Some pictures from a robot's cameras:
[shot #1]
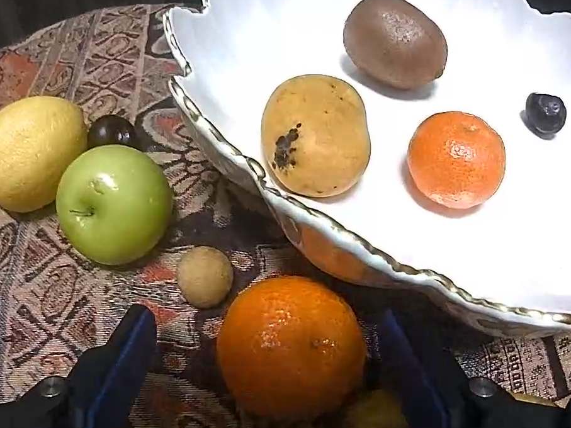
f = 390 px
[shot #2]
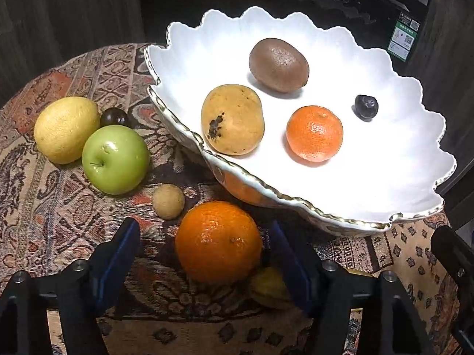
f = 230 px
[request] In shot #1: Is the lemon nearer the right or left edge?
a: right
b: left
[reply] b: left
